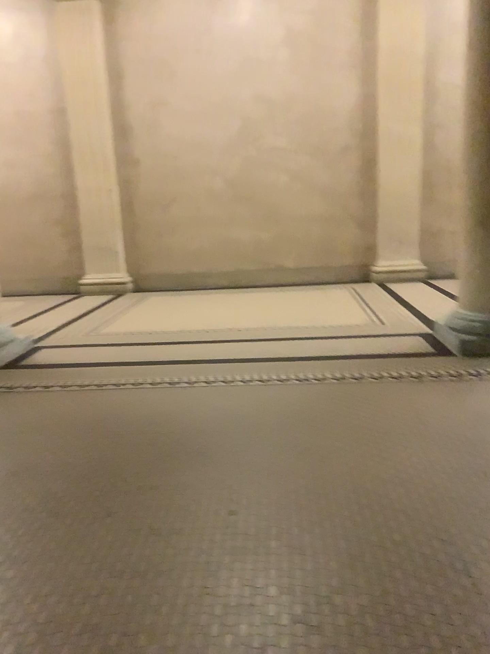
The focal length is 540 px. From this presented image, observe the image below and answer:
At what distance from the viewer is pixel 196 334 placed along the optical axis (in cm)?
482

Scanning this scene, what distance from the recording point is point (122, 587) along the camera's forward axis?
168cm

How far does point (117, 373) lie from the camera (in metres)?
3.94

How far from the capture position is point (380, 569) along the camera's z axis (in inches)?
67.4

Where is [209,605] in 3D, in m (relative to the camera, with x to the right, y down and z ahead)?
(-0.10, 0.83, 1.59)

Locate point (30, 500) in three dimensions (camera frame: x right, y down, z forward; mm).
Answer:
(-871, 738, 2221)

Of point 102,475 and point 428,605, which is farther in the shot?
point 102,475

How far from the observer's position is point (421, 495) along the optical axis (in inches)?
84.7

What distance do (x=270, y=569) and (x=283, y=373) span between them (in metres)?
2.16

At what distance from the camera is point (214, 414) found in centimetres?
311

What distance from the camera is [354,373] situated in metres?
3.77

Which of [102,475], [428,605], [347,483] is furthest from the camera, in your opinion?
[102,475]

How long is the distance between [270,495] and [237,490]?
145mm

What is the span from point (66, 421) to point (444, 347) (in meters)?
2.83

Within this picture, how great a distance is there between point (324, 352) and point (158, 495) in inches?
92.6

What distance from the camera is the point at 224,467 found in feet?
8.04

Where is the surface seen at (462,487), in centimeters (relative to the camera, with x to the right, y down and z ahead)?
(89, 68, 221)

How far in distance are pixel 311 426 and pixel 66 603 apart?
61.6 inches

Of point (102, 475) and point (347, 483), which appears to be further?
point (102, 475)

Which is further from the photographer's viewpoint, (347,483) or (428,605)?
(347,483)

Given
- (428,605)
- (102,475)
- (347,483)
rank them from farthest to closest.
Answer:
1. (102,475)
2. (347,483)
3. (428,605)

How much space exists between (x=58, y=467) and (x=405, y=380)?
2212 mm

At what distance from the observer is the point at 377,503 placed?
210cm
